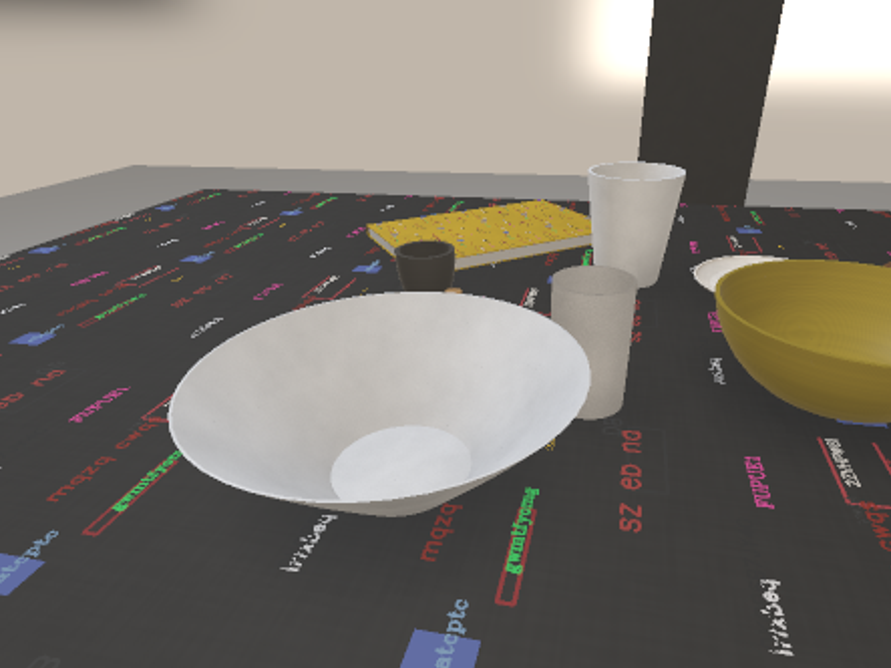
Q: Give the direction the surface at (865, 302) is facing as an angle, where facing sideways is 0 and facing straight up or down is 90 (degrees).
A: 28
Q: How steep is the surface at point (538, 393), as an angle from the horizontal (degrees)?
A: 47
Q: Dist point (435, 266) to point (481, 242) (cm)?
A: 14.6
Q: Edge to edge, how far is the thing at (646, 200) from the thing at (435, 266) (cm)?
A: 12.6
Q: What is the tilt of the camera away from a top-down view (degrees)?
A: 65
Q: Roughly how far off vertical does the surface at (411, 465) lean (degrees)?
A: 90
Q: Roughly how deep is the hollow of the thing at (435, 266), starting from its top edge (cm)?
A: 3.9
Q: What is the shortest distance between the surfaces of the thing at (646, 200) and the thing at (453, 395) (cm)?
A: 19.8
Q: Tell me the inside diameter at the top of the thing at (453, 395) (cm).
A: 18.5
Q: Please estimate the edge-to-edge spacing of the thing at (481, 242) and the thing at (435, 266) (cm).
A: 2.8
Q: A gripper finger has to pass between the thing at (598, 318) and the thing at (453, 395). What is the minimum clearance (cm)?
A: 0.8
